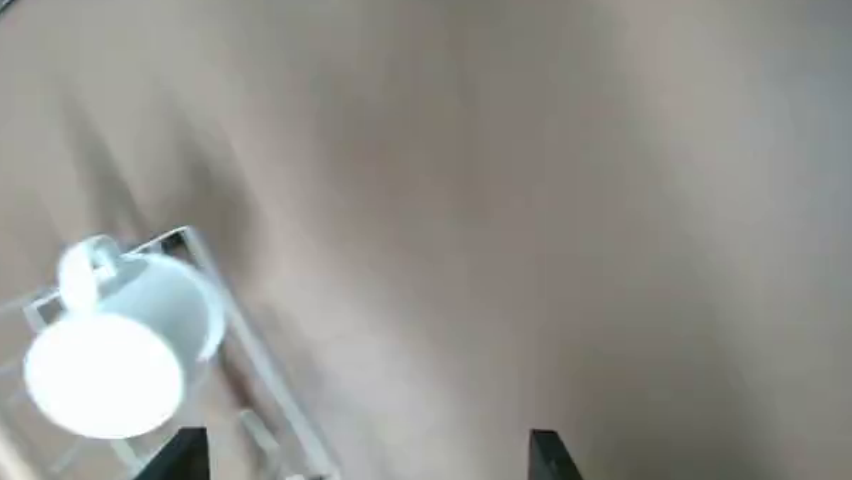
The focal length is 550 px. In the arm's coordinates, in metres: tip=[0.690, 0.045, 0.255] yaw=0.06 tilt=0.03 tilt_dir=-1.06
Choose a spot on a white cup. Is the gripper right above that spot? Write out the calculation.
White cup: at (125, 346)
Spot straight below the gripper: (391, 276)
Offset right in the picture ≈ -0.117 m
Offset up in the picture ≈ -0.001 m
Picture right, in the arm's axes = (cos(yaw), sin(yaw)) = (cos(0.06), sin(0.06)) = (0.998, 0.060)
Picture up, in the arm's axes = (-sin(yaw), cos(yaw)) = (-0.060, 0.998)
Move = offset right × picture right + offset up × picture up = -0.117 × (0.998, 0.060) + (-0.001) × (-0.060, 0.998) = (-0.117, -0.008) m
New position = tip + move = (0.690, 0.045) + (-0.117, -0.008) = (0.573, 0.037) m
Distance to move = √((-0.117)² + (-0.008)²) = 0.117 m
Lined up (within 0.02 m)? 0.117 ≥ 0.02, so no
